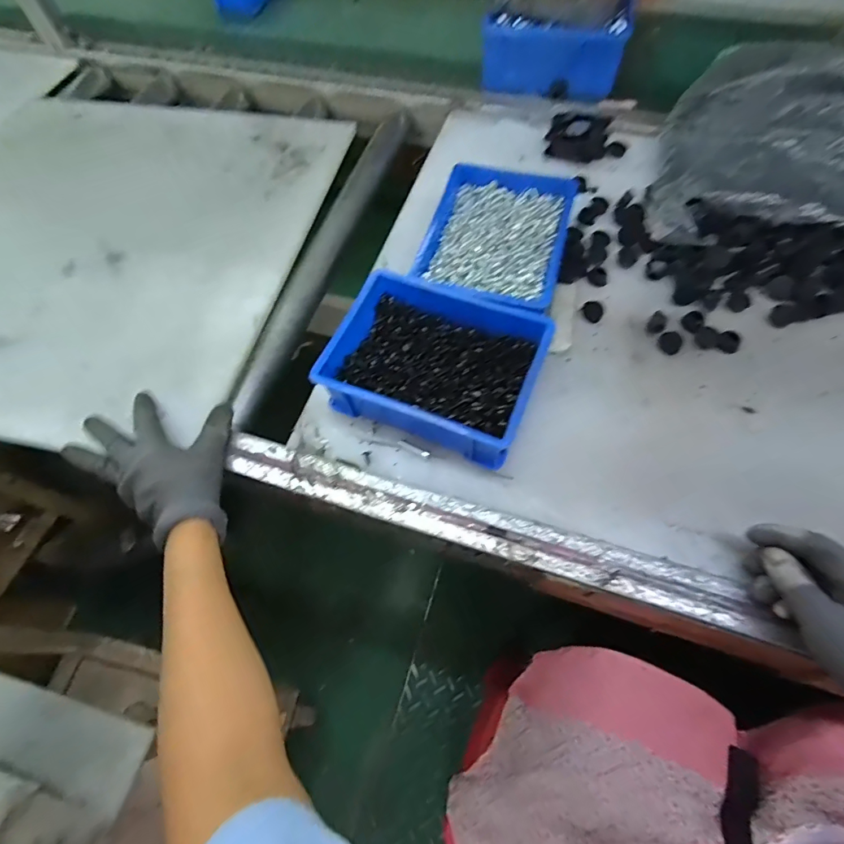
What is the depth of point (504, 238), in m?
0.484
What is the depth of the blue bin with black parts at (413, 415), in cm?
45.1
